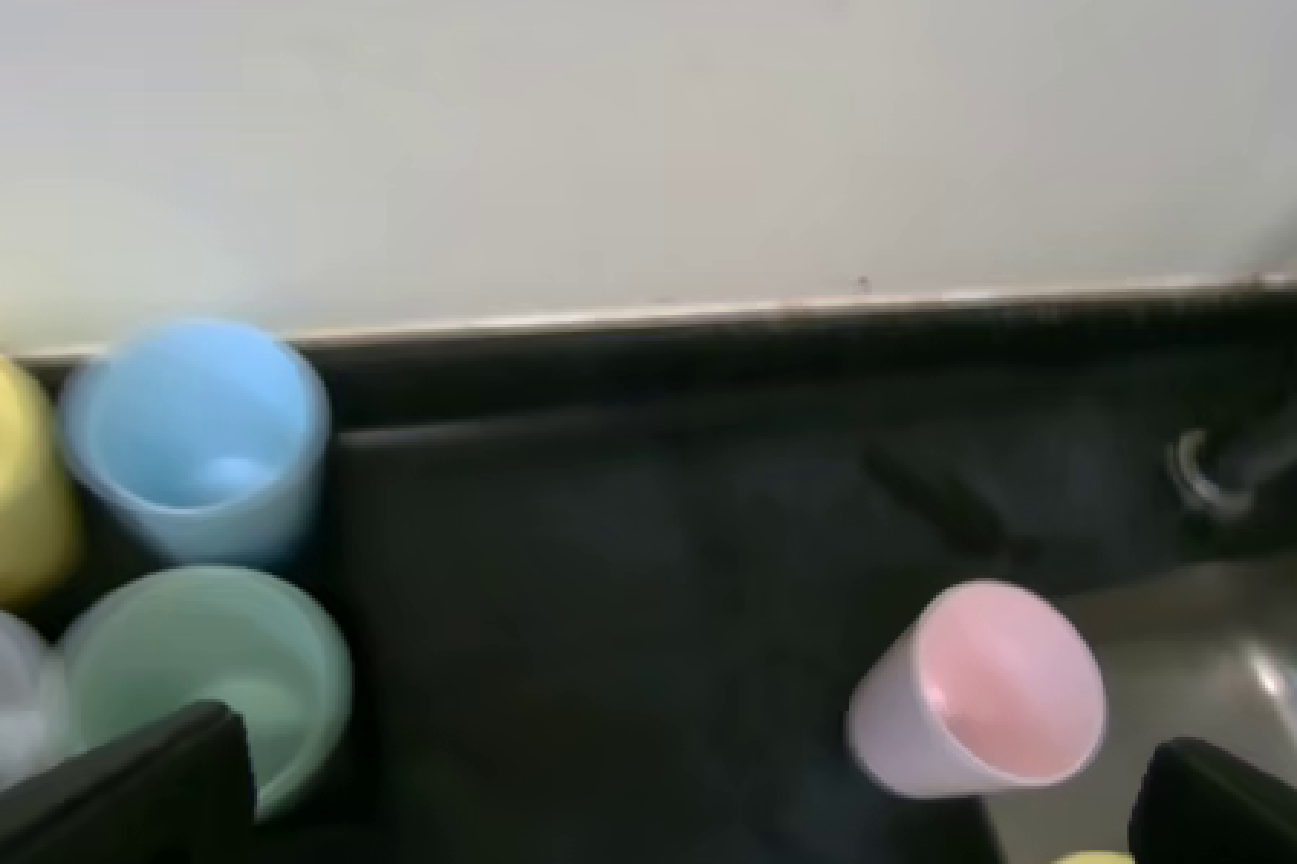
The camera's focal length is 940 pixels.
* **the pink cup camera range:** 374 millimeters.
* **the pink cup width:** 93 millimeters.
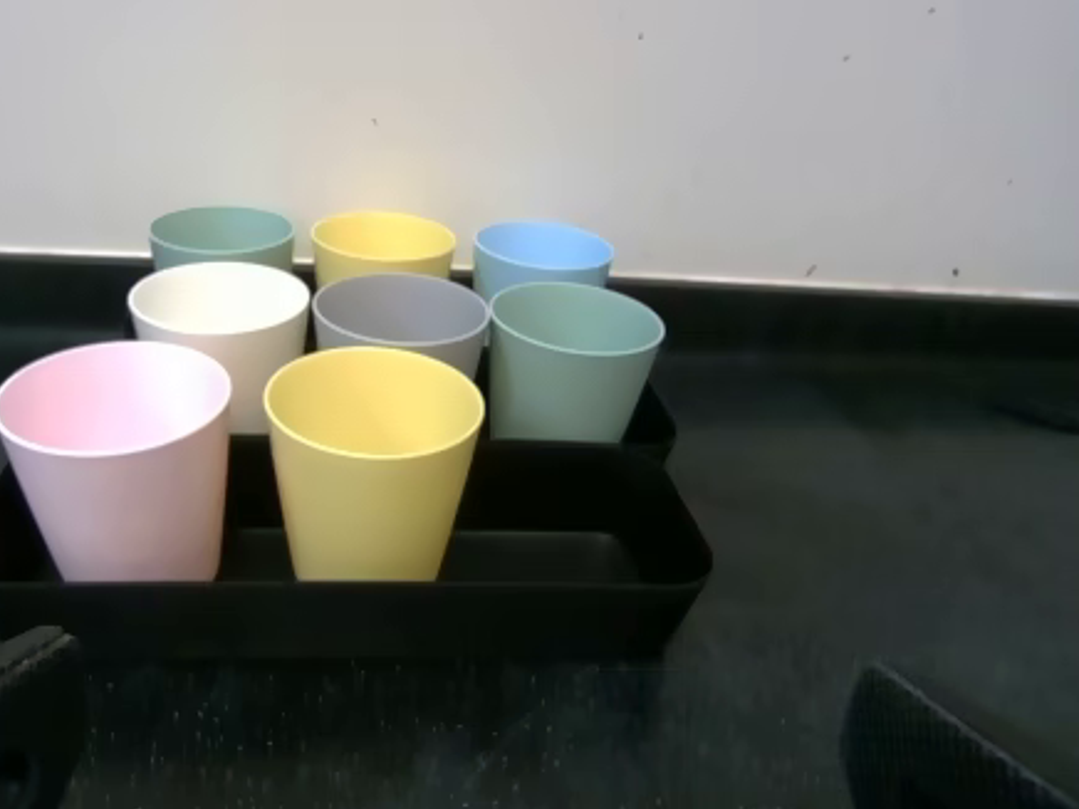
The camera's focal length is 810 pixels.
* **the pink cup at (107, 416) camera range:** 288 millimeters.
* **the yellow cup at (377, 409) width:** 62 millimeters.
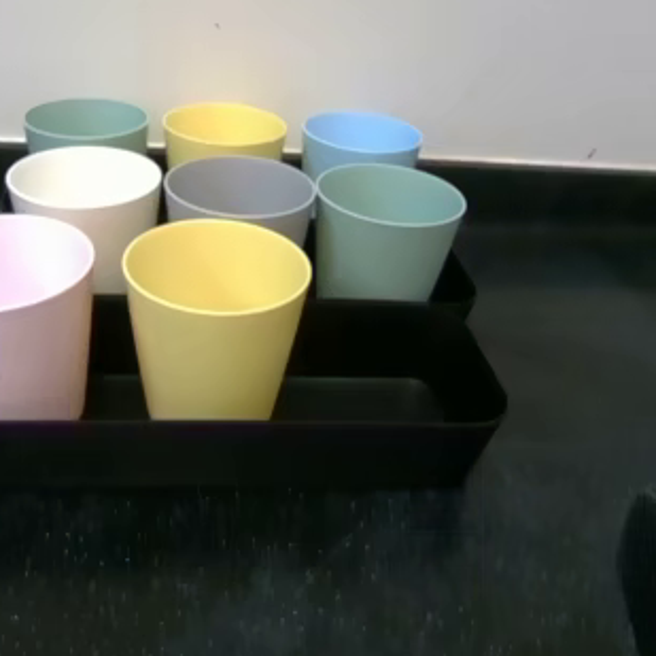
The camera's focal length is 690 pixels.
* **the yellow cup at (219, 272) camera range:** 306 millimeters.
